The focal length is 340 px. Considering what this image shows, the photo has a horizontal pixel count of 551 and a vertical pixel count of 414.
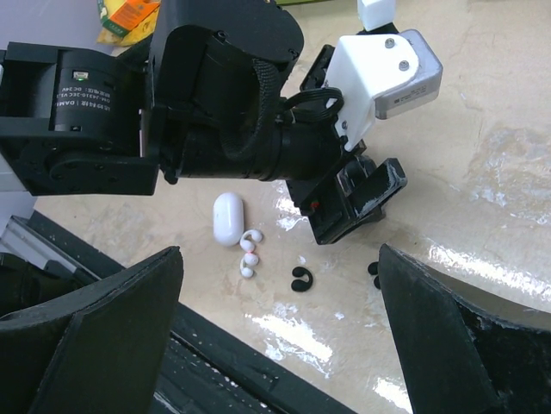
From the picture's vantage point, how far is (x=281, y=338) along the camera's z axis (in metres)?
0.353

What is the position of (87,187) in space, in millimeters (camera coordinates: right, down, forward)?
(-113, -14, 195)

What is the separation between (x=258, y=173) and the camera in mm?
241

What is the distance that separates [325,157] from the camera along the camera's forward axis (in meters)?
0.253

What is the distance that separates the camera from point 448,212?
315 mm

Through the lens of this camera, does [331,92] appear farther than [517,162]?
No

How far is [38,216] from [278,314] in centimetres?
55.3

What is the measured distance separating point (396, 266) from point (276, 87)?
10.5cm

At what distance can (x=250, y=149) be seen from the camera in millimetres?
201

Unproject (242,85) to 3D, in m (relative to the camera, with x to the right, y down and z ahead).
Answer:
(-0.020, -0.064, 0.170)

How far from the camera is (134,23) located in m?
0.640

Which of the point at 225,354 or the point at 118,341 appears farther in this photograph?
the point at 225,354

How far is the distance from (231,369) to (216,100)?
0.300 meters

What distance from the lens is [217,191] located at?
0.451 metres

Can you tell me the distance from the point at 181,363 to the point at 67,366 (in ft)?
1.194

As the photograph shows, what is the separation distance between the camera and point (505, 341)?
0.064 metres

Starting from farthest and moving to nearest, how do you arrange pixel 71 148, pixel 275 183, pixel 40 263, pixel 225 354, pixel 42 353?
pixel 40 263 → pixel 275 183 → pixel 225 354 → pixel 71 148 → pixel 42 353

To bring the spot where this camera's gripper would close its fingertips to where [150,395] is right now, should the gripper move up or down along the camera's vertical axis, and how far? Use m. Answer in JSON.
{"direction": "down", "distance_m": 0.044}

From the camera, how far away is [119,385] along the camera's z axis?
0.092 meters

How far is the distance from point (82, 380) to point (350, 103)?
0.201 metres

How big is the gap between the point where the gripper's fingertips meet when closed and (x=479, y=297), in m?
0.082

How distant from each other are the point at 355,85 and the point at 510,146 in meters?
0.193

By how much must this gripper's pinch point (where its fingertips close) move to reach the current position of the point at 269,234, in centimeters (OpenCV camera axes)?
(-1.4, 0.8, 24.7)

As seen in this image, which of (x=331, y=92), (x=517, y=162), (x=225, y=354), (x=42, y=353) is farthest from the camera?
(x=225, y=354)

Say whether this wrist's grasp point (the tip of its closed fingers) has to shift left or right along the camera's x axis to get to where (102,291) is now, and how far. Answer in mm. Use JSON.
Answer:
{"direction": "left", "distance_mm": 47}

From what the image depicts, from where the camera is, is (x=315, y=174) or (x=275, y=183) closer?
(x=315, y=174)

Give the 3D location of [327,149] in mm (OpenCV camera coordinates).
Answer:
(33, -46, 251)
